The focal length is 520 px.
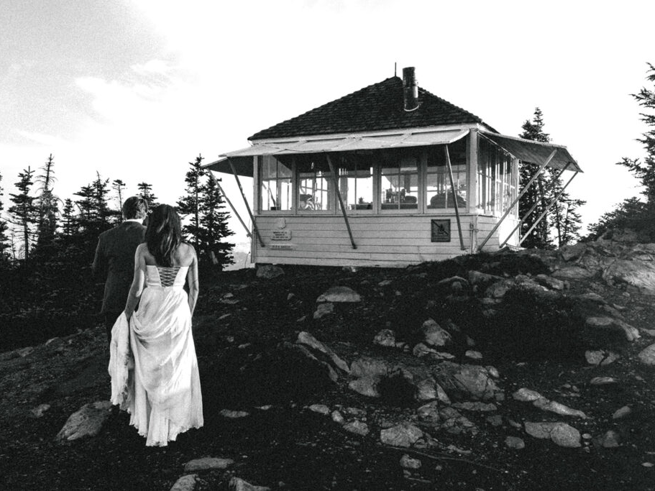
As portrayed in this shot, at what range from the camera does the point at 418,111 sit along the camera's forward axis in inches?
553

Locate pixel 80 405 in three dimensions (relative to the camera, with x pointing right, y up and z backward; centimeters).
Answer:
(-300, -194, -637)

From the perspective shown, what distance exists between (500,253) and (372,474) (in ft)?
30.1

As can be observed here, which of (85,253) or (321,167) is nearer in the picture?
(321,167)

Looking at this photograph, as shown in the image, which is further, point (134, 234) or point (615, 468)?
point (134, 234)

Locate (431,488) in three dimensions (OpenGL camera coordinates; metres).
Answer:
(0.83, -1.95, -4.12)

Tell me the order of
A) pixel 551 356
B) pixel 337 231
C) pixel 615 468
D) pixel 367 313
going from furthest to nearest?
1. pixel 337 231
2. pixel 367 313
3. pixel 551 356
4. pixel 615 468

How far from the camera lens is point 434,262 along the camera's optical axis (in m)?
12.4

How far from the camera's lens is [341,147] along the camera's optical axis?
42.0 feet

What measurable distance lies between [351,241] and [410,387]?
827 centimetres

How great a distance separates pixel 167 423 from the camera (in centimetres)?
483

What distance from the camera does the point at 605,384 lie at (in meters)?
6.13

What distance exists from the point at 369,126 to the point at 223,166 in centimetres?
491

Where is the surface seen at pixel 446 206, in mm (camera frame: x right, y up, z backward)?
(3106, 1018, -13381)

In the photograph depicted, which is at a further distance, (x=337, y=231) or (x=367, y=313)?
(x=337, y=231)

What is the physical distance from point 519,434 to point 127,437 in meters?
3.98

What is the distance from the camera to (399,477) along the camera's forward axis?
14.2 feet

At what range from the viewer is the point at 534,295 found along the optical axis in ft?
29.8

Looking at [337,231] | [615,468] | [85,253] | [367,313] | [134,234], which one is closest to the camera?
[615,468]

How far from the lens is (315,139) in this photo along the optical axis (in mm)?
14797

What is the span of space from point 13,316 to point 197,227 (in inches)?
611

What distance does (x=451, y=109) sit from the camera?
1359cm

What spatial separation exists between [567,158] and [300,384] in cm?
1055
